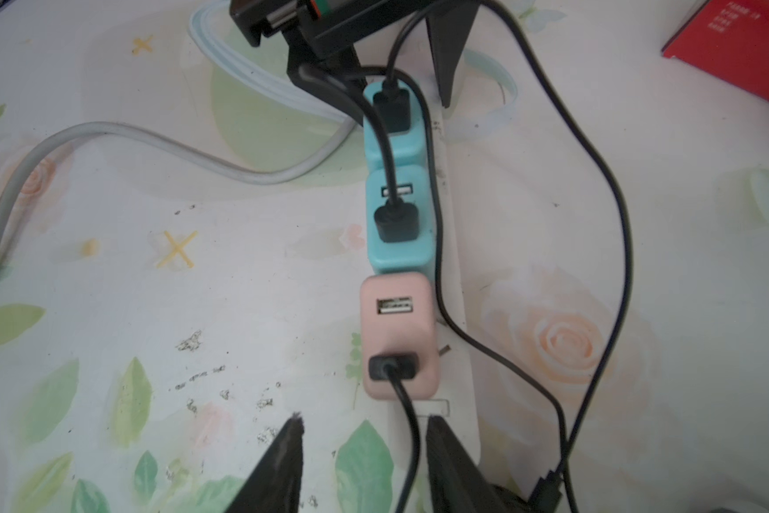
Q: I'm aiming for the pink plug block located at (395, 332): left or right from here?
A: right
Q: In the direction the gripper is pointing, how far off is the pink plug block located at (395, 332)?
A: ~23 millimetres
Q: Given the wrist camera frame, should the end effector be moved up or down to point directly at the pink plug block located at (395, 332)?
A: up
